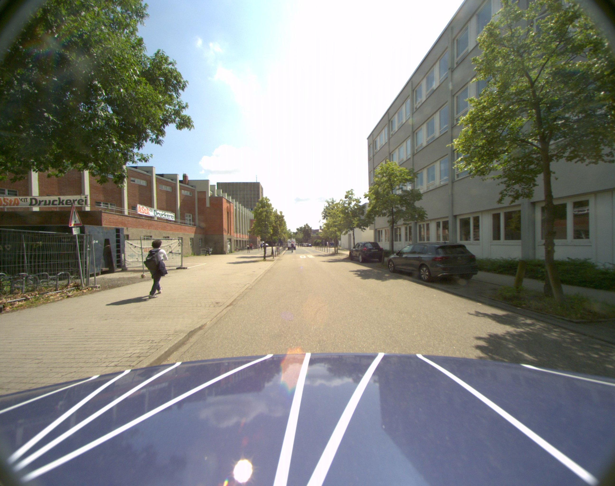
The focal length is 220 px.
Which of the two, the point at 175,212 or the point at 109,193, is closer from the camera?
the point at 109,193

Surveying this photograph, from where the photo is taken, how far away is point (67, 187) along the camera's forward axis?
2004 cm

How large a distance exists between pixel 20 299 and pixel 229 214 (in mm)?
32389

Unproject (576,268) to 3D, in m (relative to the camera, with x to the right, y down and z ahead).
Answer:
(8.52, 0.72, 6.88)

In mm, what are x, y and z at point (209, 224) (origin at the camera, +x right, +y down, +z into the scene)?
(-15323, -3193, 33473)

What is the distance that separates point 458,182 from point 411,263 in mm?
8789

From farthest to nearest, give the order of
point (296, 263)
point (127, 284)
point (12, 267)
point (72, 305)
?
point (296, 263), point (12, 267), point (127, 284), point (72, 305)

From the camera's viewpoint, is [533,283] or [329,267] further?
[329,267]

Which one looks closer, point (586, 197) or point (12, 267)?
point (586, 197)

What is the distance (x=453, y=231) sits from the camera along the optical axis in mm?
14305

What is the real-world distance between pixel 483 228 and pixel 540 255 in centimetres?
325

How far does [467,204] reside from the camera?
1316cm

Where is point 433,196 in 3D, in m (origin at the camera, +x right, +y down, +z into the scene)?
(9.47, -3.67, 16.36)

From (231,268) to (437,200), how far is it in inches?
615

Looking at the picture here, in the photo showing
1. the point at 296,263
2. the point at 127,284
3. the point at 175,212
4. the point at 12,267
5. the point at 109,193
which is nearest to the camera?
the point at 127,284

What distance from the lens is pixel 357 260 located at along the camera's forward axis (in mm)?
18823

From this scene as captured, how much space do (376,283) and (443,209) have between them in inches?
407

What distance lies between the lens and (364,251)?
15885 millimetres

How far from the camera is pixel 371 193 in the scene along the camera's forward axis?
13.2 metres

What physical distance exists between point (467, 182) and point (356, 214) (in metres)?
8.78

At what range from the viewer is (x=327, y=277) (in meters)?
10.3

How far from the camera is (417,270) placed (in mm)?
8321

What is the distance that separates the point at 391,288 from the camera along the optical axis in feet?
25.1
